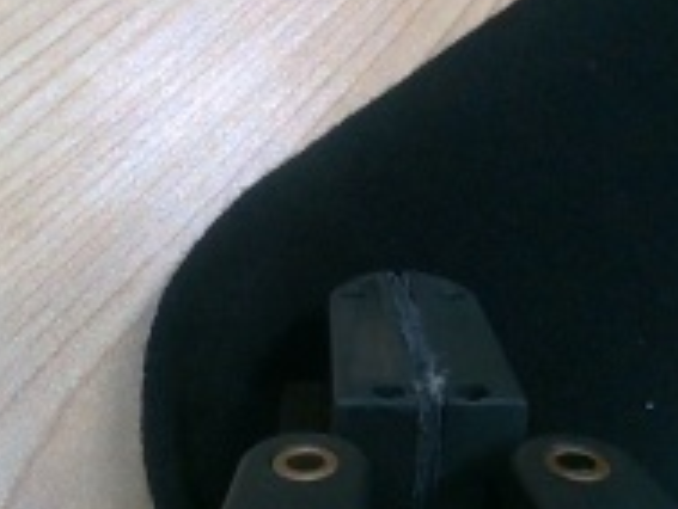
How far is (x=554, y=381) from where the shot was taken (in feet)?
0.348

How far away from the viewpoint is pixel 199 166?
0.125 meters

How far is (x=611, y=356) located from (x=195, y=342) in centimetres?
6.5

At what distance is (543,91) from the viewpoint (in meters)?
0.141

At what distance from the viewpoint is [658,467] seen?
0.111 m

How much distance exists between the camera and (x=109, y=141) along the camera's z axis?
0.411ft

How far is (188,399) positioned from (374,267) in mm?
29

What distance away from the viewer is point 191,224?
120 millimetres

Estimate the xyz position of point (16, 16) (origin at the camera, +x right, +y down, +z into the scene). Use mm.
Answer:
(-55, -40, 134)

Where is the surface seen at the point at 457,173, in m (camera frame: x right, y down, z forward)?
(0.019, -0.013, 0.129)

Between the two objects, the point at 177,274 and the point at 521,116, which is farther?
the point at 521,116

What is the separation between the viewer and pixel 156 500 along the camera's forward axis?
96 mm

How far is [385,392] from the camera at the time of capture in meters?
0.078

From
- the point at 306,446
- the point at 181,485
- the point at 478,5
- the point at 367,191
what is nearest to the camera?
the point at 306,446

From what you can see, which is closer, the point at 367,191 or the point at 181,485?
the point at 181,485

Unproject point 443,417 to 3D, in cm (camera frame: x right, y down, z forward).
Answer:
(1.0, 1.6, 7.5)

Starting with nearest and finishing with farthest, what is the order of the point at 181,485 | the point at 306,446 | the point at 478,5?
the point at 306,446 < the point at 181,485 < the point at 478,5

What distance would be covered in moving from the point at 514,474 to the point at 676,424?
2.24 inches

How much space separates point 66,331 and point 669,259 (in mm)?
95

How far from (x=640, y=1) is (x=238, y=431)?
119 millimetres

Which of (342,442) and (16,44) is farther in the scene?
(16,44)

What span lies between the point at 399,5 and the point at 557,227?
5.3 cm

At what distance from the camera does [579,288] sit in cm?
12.4
